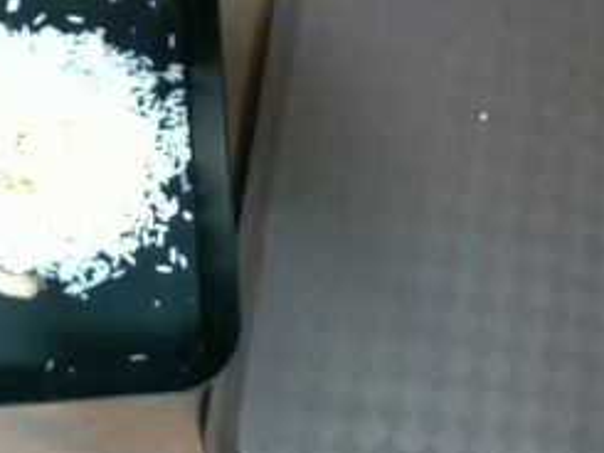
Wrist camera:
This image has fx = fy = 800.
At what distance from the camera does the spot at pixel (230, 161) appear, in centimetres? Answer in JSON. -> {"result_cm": 31.1}
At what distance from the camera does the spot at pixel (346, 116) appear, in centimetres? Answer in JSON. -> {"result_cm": 36.0}
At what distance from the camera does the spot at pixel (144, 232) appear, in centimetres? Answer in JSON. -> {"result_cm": 32.7}
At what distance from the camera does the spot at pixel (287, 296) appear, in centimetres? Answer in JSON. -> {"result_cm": 33.6}
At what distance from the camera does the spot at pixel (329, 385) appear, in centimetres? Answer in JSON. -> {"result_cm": 33.3}
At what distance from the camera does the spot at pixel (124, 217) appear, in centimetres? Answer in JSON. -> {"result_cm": 32.5}
